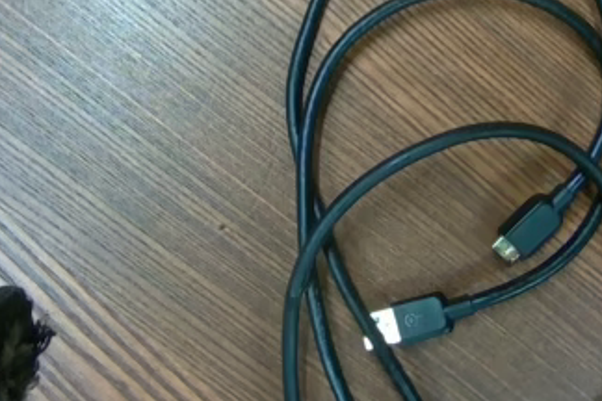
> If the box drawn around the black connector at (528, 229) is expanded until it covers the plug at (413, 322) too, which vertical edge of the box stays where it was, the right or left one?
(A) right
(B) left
A
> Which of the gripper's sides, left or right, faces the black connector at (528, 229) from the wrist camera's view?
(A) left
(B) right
B
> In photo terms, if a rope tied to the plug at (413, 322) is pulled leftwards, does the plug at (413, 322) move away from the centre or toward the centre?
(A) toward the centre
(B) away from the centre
A
